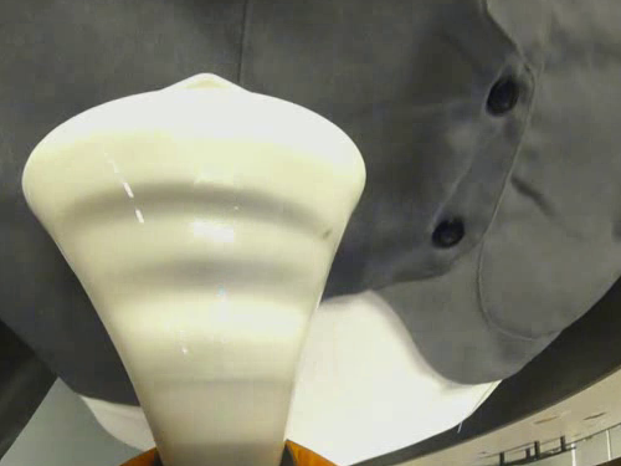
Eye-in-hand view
<question>Is it the case that the garment steamer at pixel [199, 246] is closer to the camera than the spot at [62, 451]?
(A) Yes
(B) No</question>
<answer>A</answer>
<question>Can you tell me whether the spot at [83, 3] or the spot at [122, 388] is closer to the camera?
(A) the spot at [83, 3]
(B) the spot at [122, 388]</question>
<answer>A</answer>
<question>Give me the depth of the spot at [199, 298].
(A) 11 cm
(B) 22 cm
(C) 5 cm</question>
<answer>A</answer>
<question>From the spot at [532, 346], how far is the garment steamer at pixel [199, 246]?
(A) 26 cm
(B) 45 cm
(C) 129 cm
(D) 76 cm</question>
<answer>A</answer>
<question>Of the spot at [532, 346] and the spot at [40, 5], which lies nearer to the camera?
(A) the spot at [40, 5]
(B) the spot at [532, 346]</question>
<answer>A</answer>
<question>How far apart are the spot at [40, 5] and the spot at [122, 388] in real space, point to point?
(A) 73 cm
(B) 43 cm
(C) 124 cm
(D) 25 cm</question>
<answer>D</answer>
<question>Distance from the spot at [199, 298] to the spot at [406, 405]?
(A) 49 cm
(B) 97 cm
(C) 25 cm</question>
<answer>C</answer>
<question>Using depth, how far is the spot at [62, 451] from the spot at [83, 3]?
(A) 124 cm
(B) 79 cm</question>
<answer>A</answer>
